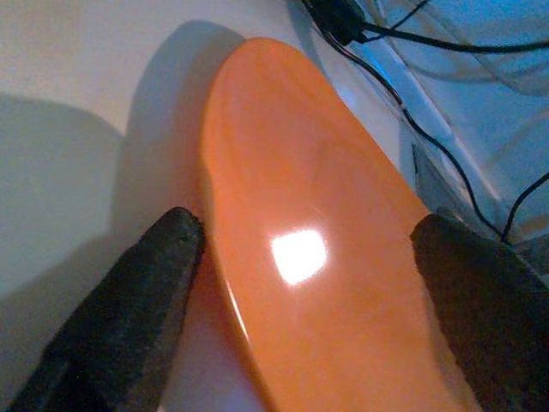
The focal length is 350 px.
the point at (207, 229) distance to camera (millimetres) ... 101
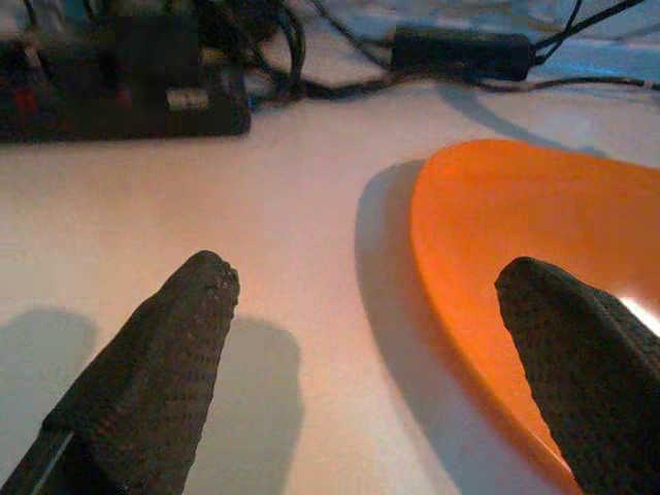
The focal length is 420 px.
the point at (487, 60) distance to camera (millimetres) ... 391
